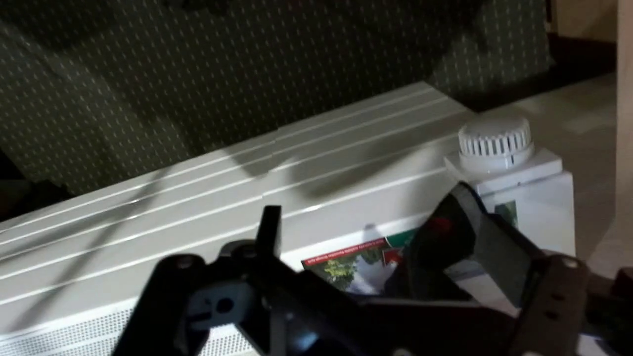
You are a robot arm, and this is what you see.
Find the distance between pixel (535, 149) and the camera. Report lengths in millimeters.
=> 340
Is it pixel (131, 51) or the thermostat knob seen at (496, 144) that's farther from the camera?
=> pixel (131, 51)
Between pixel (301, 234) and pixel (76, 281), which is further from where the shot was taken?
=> pixel (76, 281)
